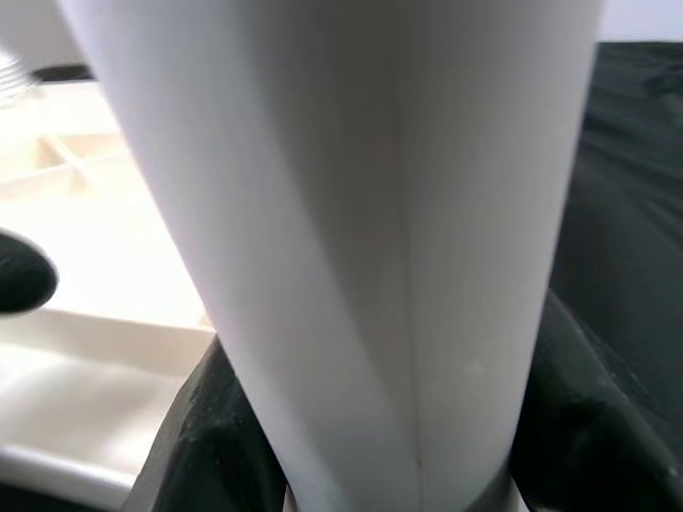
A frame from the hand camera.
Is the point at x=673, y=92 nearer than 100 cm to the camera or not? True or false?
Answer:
True.
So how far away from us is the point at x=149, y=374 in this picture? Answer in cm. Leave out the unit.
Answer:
20.1
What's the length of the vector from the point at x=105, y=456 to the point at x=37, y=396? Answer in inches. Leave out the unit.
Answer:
2.0
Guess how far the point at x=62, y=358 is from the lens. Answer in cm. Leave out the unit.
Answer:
20.8
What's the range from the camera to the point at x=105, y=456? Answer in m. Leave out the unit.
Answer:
0.167
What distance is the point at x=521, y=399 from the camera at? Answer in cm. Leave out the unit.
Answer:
5.9
